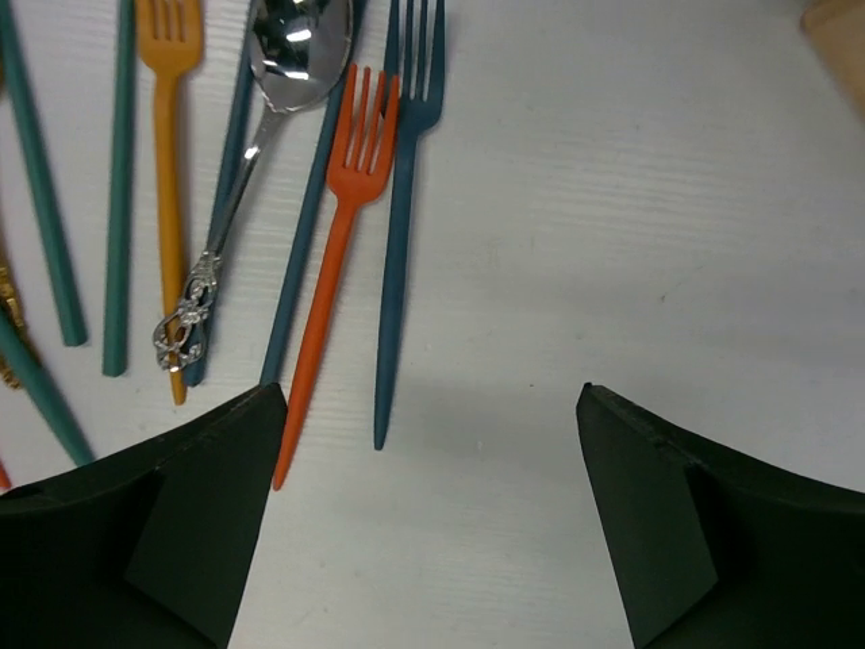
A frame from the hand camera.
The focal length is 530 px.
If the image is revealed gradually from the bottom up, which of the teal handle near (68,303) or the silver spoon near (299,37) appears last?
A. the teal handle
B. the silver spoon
B. the silver spoon
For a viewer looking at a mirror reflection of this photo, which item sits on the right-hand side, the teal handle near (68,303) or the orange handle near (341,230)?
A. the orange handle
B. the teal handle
B. the teal handle
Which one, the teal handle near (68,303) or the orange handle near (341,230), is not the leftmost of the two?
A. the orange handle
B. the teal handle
A. the orange handle
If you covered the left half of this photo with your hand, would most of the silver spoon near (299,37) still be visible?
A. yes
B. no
B. no
